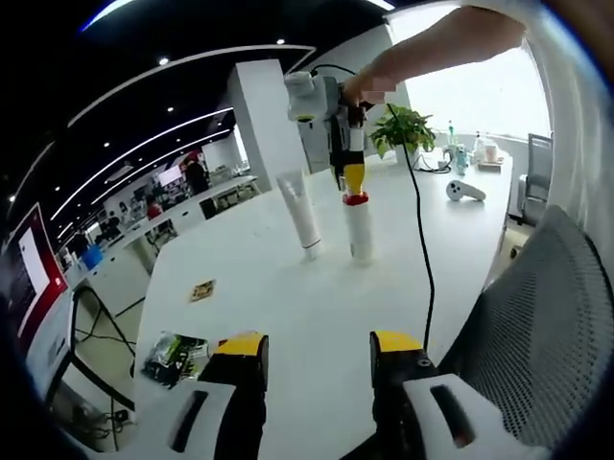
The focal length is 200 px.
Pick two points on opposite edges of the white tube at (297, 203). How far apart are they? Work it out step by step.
Real span ~ 18.8 cm
Edges: (288, 171), (313, 259)
Span in the image = sqrt((313 - 288)**2 + (259 - 171)**2) = 91 px
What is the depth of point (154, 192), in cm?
392.7
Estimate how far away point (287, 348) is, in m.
0.25
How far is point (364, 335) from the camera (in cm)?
24.2
